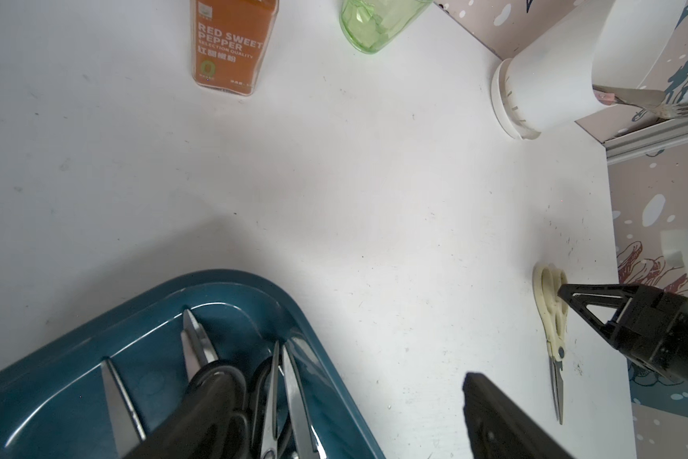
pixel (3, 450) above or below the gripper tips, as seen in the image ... Below.
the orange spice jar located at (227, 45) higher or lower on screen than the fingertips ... Higher.
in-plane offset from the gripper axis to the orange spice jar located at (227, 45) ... Left 7.4 cm, up 11.0 cm.
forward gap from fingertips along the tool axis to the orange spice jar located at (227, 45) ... 13.2 cm.
